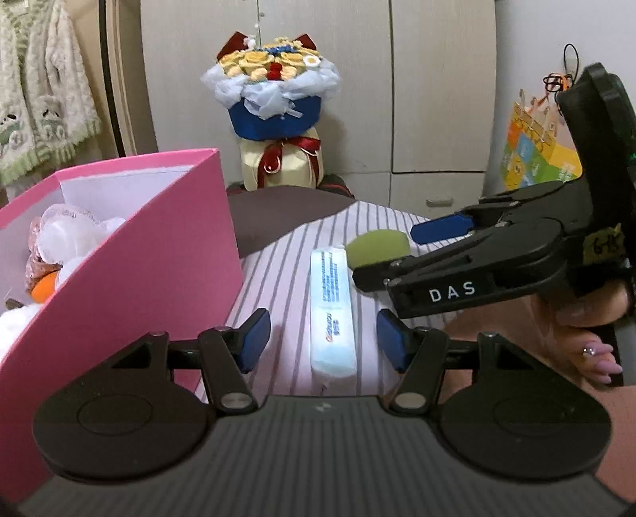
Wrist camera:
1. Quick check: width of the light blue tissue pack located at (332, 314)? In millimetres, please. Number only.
21
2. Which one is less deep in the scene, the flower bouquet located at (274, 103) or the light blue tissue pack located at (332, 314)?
light blue tissue pack
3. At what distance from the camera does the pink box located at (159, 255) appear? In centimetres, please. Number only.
12.2
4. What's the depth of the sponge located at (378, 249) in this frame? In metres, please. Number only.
0.216
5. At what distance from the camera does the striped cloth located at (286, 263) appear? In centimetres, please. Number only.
24.9
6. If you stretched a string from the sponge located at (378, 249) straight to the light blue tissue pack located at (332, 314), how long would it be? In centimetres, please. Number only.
8.6
